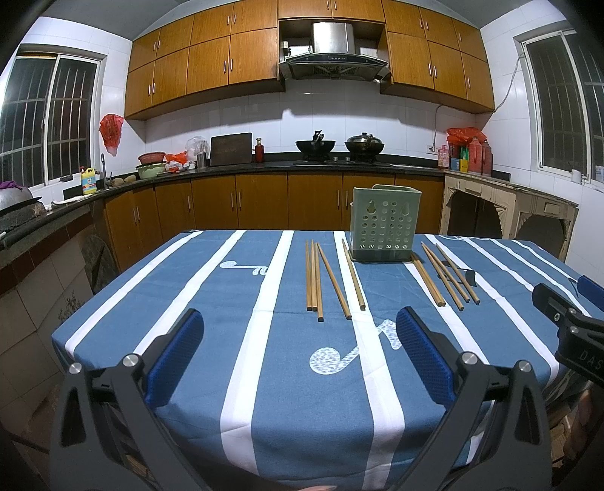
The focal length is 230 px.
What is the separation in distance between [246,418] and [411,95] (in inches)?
93.08

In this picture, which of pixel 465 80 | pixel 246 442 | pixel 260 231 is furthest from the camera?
pixel 465 80

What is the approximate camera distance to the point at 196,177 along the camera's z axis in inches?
62.06

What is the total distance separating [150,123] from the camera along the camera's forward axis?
1.924m

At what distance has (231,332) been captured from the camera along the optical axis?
0.260 m

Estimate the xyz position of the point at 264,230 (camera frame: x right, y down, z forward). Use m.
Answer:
(-0.101, -0.042, 0.618)

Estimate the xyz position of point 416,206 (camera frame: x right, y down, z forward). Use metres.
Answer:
(0.218, -0.075, 0.398)

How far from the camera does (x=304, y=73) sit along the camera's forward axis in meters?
1.583

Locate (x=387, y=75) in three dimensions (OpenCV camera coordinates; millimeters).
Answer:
(715, -1433, 1457)

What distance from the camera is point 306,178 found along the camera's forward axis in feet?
5.056

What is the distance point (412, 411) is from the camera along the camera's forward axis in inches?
6.02

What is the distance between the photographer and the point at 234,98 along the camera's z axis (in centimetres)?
183.4

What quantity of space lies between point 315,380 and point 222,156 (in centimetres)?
216.8

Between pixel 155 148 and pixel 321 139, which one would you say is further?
pixel 155 148

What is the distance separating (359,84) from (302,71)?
0.557 meters

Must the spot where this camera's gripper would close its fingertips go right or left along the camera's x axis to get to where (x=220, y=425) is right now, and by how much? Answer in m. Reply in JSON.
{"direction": "left", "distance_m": 0.070}

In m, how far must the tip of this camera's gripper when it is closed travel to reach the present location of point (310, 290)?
0.217

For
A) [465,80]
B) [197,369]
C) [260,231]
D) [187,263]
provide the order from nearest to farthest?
[197,369]
[187,263]
[260,231]
[465,80]

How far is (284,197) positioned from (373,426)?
1547 mm

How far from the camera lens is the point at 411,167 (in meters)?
1.572

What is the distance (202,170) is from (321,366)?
1.853 meters

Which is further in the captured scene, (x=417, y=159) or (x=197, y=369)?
(x=417, y=159)

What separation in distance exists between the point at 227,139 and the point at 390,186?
1.955 metres

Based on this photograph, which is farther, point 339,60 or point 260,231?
point 339,60

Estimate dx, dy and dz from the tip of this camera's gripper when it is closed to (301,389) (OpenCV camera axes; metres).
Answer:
(0.000, 0.100, 0.059)

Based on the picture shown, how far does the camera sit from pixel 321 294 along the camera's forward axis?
333 mm

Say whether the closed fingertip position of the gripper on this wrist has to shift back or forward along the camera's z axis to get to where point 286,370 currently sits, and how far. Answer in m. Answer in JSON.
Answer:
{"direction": "forward", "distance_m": 0.081}
